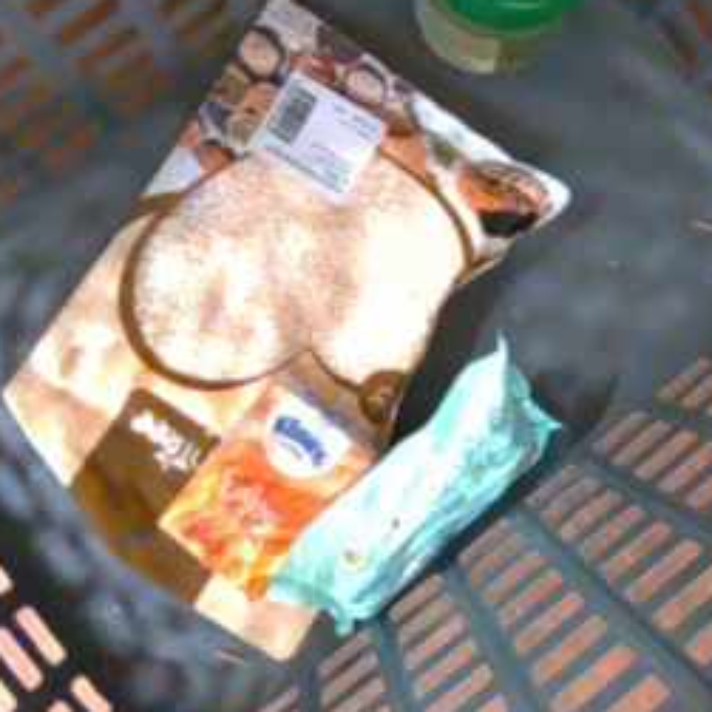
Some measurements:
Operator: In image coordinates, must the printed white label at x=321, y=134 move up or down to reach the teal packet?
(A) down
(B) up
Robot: A
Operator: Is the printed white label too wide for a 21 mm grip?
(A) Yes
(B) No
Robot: A
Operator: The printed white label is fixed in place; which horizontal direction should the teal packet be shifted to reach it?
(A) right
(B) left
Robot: B
